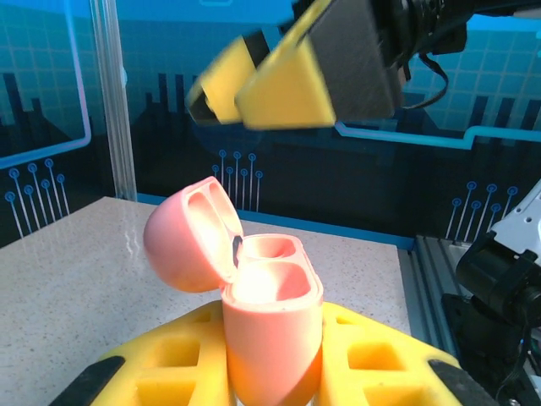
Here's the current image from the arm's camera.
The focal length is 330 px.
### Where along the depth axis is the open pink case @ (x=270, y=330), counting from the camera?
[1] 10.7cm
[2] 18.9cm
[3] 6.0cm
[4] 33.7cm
[3]

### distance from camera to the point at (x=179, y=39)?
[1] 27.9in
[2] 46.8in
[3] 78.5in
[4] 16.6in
[1]

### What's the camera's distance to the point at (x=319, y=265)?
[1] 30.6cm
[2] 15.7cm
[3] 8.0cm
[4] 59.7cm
[4]

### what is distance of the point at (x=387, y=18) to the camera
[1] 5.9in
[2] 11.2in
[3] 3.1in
[1]

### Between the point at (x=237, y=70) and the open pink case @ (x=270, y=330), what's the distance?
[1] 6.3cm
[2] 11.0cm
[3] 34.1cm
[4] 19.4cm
[4]

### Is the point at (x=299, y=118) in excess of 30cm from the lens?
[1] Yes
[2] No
[2]

